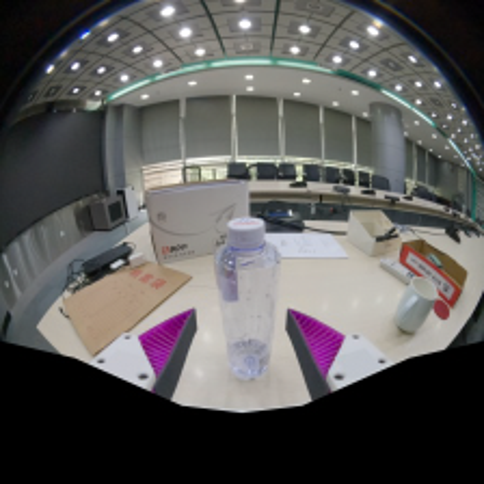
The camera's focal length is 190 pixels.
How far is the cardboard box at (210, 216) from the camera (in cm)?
58.6
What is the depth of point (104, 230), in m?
3.077
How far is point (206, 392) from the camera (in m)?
0.205
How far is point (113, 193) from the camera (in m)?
3.535
